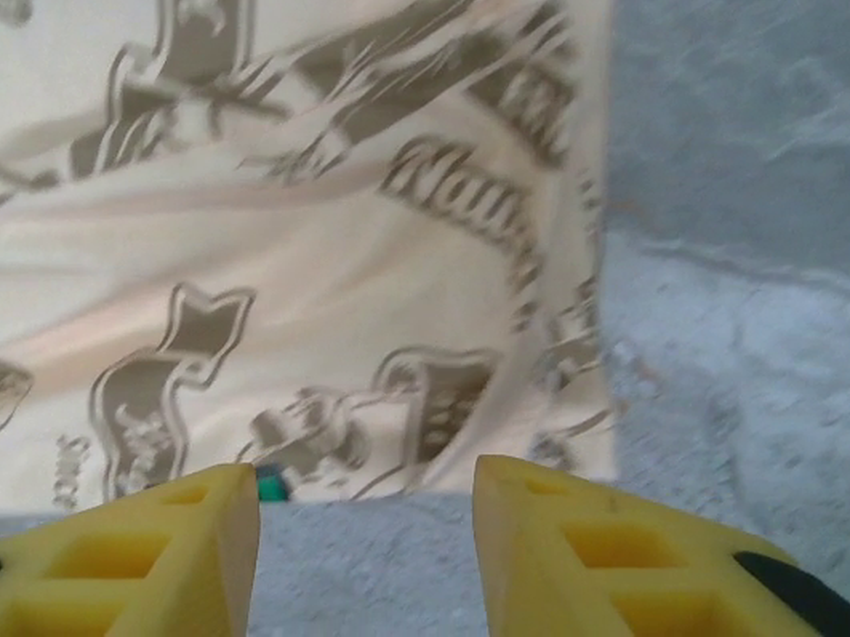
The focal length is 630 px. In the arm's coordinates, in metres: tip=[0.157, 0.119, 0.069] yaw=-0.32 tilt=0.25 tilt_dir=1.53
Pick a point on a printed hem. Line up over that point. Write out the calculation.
Printed hem: at (373, 412)
Spot straight below the gripper: (380, 369)
Gap right in the image ≈ -0.002 m
Gap up in the image ≈ -0.010 m
Image right, in the arm's axes = (cos(yaw), sin(yaw)) = (cos(-0.32), sin(-0.32)) = (0.949, -0.315)
Image up, in the arm's axes = (-sin(yaw), cos(yaw)) = (0.315, 0.949)
Move = gap right × image right + gap up × image up = -0.002 × (0.949, -0.315) + (-0.010) × (0.315, 0.949) = (-0.005, -0.009) m
Target = tip + move = (0.157, 0.119) + (-0.005, -0.009) = (0.152, 0.110) m
Distance to move = √((-0.005)² + (-0.009)²) = 0.010 m
Lined up before the move (within 0.02 m)? 0.010 < 0.02, so yes
